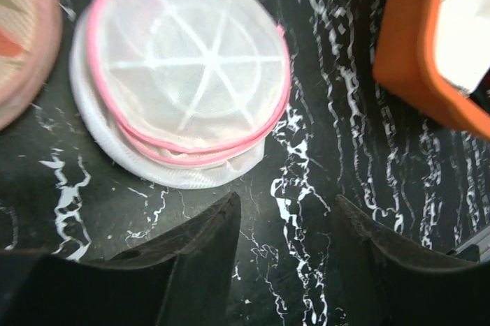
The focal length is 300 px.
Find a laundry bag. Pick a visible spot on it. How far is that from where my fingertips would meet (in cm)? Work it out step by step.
Where the fingertips would meet: pixel (284, 197), depth: about 14.9 cm
Laundry bag: pixel (180, 61), depth: about 22.0 cm
Ahead = object depth - fingertip depth = 22.0 - 14.9 = 7.1 cm
Right of the fingertips: about -7.7 cm
Down from the fingertips: about -9.1 cm
Distance = sqrt(ahead^2 + right^2 + down^2) = sqrt(7.1^2 + (-7.7)^2 + (-9.1)^2) = 13.9 cm
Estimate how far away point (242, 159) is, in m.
0.27
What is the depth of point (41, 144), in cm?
21.9
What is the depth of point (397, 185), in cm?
44.8
